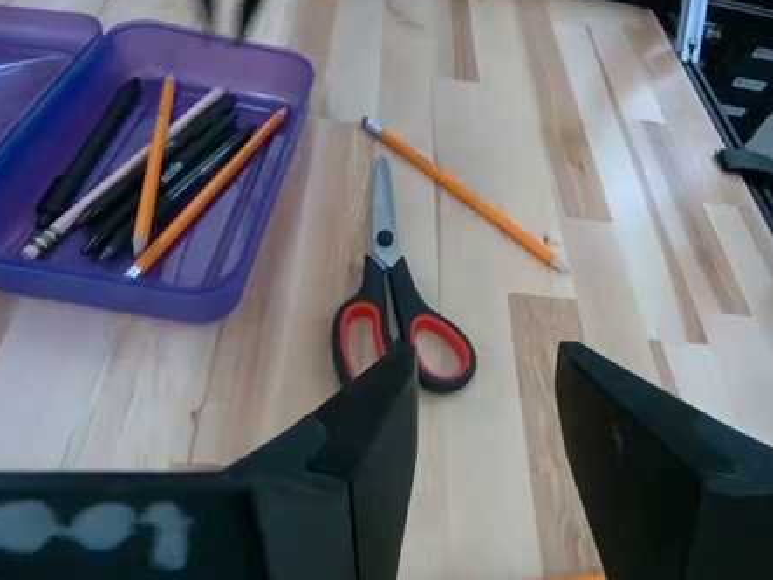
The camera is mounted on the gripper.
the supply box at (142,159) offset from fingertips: Left by 19.7 cm, up by 0.1 cm, forward by 25.5 cm
